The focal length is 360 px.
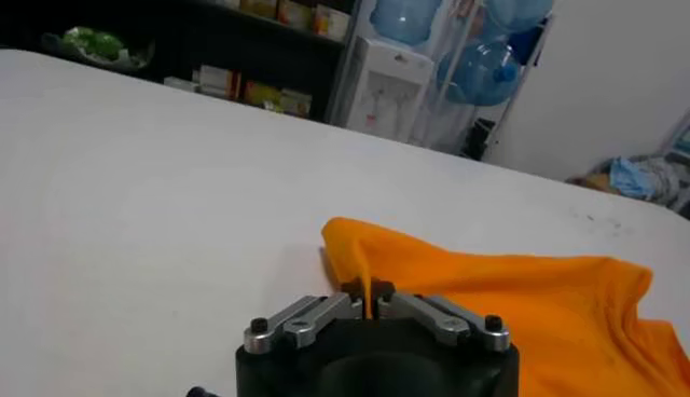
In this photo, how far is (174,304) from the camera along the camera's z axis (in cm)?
20.8

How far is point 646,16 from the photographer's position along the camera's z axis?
1844 millimetres

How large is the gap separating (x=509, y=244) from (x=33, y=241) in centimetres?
41.5

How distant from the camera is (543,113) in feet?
6.75

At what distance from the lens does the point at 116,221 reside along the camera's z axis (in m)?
0.25

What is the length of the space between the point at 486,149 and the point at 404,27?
713 mm

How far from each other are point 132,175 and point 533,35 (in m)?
1.71

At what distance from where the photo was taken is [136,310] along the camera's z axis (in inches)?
7.80

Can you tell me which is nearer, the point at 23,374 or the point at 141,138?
the point at 23,374

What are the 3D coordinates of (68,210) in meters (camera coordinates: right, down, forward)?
(-0.198, 0.007, 0.249)

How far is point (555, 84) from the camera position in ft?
6.48

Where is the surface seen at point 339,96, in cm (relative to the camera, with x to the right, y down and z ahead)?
(-3.9, -49.9, 170.2)

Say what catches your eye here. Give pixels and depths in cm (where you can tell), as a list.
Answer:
- orange fabric [369,286]
- shirt [518,302]: 27.8 cm

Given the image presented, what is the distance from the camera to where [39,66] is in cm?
45.0

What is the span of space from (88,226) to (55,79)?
1.019ft

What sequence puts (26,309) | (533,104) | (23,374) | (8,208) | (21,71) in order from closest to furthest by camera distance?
(23,374)
(26,309)
(8,208)
(21,71)
(533,104)

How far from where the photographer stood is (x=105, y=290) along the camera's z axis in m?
0.20

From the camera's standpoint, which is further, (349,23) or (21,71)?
(349,23)
